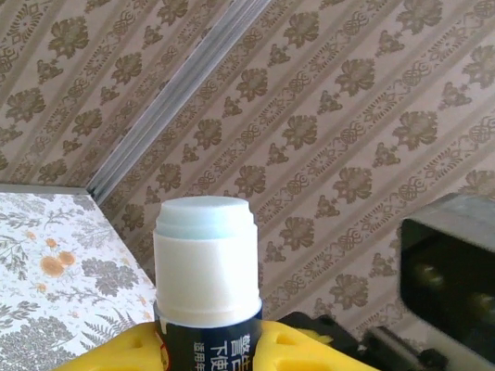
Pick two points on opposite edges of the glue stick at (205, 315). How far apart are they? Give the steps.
Physical size: about 2.3 cm
Edge pixels: (156, 316), (260, 314)
Size in the image = sqrt((260 - 156)^2 + (316 - 314)^2) = 104 px
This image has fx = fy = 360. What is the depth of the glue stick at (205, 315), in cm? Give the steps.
Distance = focal length * physical size / size in the image = 360 * 2.3 / 104 = 8.0 cm
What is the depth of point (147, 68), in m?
0.706
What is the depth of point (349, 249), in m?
0.659
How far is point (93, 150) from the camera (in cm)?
80.0
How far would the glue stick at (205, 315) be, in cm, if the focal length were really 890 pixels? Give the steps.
Distance = focal length * physical size / size in the image = 890 * 2.3 / 104 = 19.7 cm
